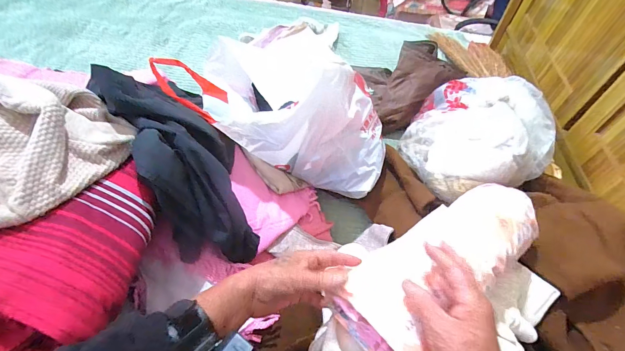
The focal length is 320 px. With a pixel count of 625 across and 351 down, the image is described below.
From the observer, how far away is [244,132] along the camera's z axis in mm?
536

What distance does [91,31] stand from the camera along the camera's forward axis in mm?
988

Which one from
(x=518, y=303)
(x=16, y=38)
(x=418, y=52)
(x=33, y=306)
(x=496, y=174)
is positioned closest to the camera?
(x=33, y=306)

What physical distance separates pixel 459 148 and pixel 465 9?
67.66 inches

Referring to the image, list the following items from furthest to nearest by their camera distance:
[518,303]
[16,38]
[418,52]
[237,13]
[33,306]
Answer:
[237,13]
[16,38]
[418,52]
[518,303]
[33,306]

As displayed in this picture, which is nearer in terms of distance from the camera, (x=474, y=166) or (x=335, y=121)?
(x=335, y=121)

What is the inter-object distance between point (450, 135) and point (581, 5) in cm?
55.9

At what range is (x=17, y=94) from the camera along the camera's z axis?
372mm

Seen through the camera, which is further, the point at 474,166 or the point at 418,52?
the point at 418,52

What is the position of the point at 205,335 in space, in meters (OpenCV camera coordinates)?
(-0.101, 0.151, 0.299)

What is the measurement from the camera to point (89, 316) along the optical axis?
0.320 metres

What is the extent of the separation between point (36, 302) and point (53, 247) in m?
0.054

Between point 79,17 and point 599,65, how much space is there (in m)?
1.438

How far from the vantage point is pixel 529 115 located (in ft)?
1.940

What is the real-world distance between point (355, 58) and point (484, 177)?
0.618 meters

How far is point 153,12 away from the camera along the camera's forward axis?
1.082 meters

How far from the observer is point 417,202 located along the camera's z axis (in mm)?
591

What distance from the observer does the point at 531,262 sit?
48.4 centimetres

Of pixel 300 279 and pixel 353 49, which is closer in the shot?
pixel 300 279

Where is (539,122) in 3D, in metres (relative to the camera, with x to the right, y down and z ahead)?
(0.424, -0.099, 0.592)

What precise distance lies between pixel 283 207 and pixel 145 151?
25.6cm

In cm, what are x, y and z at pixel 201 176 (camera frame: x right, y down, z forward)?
(-14.9, 0.2, 42.6)

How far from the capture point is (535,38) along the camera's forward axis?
3.050ft
